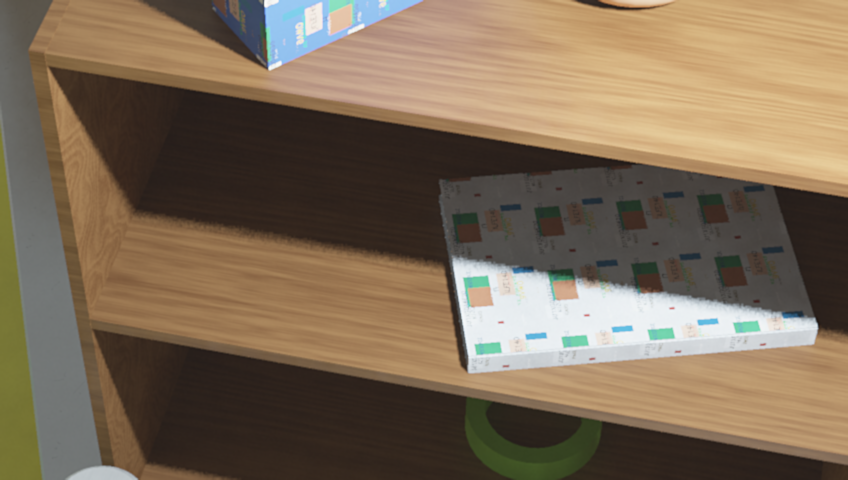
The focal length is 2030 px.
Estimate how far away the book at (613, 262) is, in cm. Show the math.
Real size ~ 22.6 cm
Endpoints: (452, 276), (791, 248)
Size in pixels = sqrt((791 - 452)**2 + (276 - 248)**2) = 340 px
Depth = focal length * real size / size in pixels = 2030 * 22.6 / 340 = 134.9 cm
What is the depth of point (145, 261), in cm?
134.7
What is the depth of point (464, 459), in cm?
153.1
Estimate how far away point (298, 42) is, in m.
1.130
